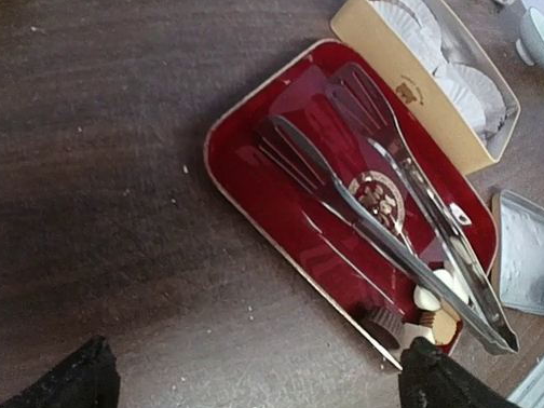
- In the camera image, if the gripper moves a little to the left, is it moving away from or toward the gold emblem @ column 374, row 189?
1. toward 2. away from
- 2
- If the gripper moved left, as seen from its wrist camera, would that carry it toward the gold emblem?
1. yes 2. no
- 2
